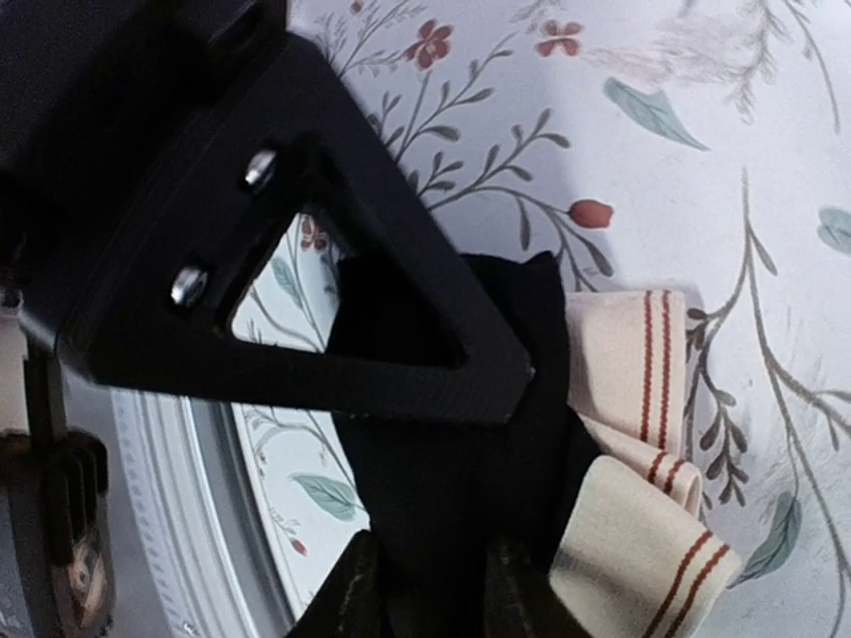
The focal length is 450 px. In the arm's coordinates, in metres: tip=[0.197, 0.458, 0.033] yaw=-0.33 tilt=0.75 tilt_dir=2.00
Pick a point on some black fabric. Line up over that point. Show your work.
Black fabric: at (442, 488)
Going straight down, the gripper lands at: (433, 547)
Gap right in the image: about 0.004 m
Gap up in the image: about 0.016 m
Image right, in the arm's axes = (cos(yaw), sin(yaw)) = (cos(-0.33), sin(-0.33)) = (0.946, -0.324)
Image up, in the arm's axes = (-sin(yaw), cos(yaw)) = (0.324, 0.946)
Move = gap right * image right + gap up * image up = 0.004 * (0.946, -0.324) + 0.016 * (0.324, 0.946) = (0.009, 0.014) m
New position = tip + move = (0.197, 0.458) + (0.009, 0.014) = (0.206, 0.472) m
Length of the move = sqrt(0.009^2 + 0.014^2) = 0.017 m
Already lined up (within 0.02 m)? 0.017 < 0.02, so yes
